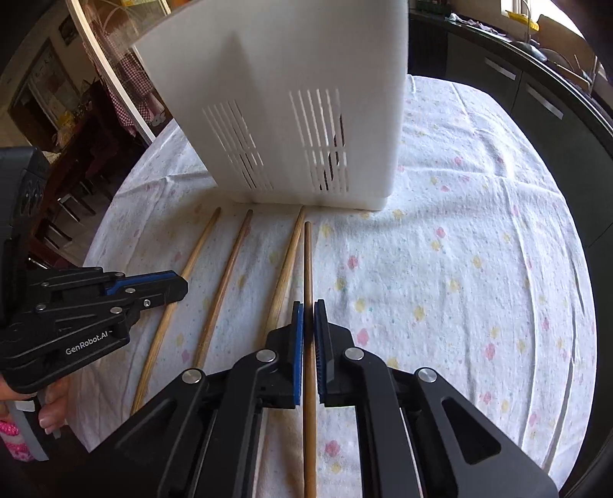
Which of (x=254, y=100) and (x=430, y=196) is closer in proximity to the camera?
(x=254, y=100)

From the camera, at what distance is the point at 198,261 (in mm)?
175

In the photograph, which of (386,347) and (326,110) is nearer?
(326,110)

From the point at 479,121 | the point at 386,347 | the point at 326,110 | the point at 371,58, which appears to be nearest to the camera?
the point at 371,58

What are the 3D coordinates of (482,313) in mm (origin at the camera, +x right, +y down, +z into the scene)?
(114, 39, 117)

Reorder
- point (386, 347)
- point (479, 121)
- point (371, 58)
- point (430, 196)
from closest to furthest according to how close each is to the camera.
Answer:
point (371, 58), point (386, 347), point (430, 196), point (479, 121)

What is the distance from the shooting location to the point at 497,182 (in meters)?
0.155

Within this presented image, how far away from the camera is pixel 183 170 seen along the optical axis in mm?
244

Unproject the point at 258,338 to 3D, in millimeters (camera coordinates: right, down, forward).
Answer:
(-29, 53, 140)

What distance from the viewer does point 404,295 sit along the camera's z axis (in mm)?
135

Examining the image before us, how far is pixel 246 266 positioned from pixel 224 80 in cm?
12.1

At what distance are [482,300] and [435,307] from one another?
0.120ft

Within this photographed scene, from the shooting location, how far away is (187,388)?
0.195 ft

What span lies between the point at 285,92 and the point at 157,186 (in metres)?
0.230

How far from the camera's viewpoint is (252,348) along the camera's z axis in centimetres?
13.7

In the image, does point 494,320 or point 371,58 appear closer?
point 371,58

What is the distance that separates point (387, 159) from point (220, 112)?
9.7 cm

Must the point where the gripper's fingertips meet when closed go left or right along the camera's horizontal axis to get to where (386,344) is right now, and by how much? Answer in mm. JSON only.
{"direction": "right", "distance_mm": 46}

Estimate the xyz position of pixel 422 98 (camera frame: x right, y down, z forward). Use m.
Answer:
(0.159, -0.208, 0.238)

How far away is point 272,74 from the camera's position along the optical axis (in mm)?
83

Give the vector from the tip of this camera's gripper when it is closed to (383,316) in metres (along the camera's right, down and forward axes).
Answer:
(0.046, 0.002, 0.003)

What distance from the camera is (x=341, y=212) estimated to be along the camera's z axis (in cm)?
16.7

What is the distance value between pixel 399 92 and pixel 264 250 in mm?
131

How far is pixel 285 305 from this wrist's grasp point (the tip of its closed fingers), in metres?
0.022

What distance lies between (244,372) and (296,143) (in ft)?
0.376

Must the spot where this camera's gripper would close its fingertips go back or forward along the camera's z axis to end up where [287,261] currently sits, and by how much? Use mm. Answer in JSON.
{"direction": "forward", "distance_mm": 27}

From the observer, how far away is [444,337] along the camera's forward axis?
0.384ft
